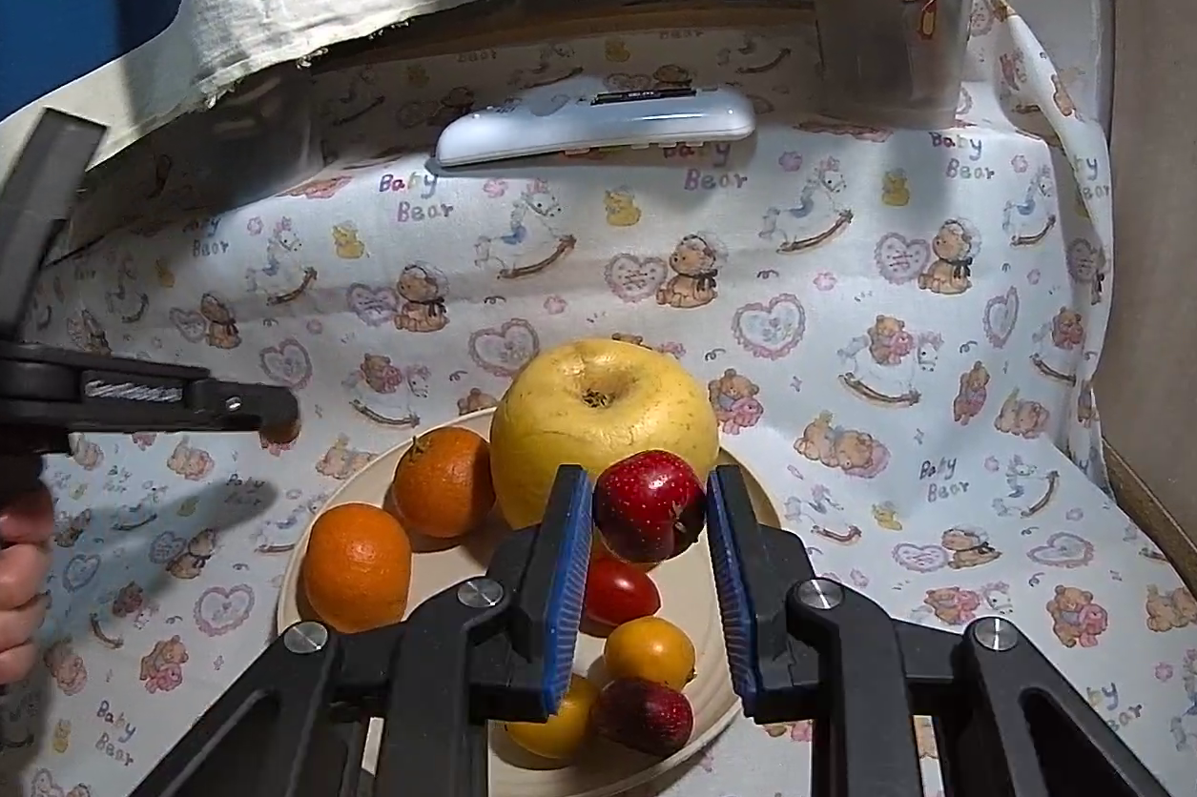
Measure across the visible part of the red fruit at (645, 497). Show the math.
Actual size: about 2.4 cm
Edges: (628, 458), (671, 557)
Size in pixels = sqrt((671 - 628)^2 + (557 - 458)^2) = 108 px
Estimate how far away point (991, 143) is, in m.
0.250
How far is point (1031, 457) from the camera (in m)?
0.285
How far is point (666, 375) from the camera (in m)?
0.210
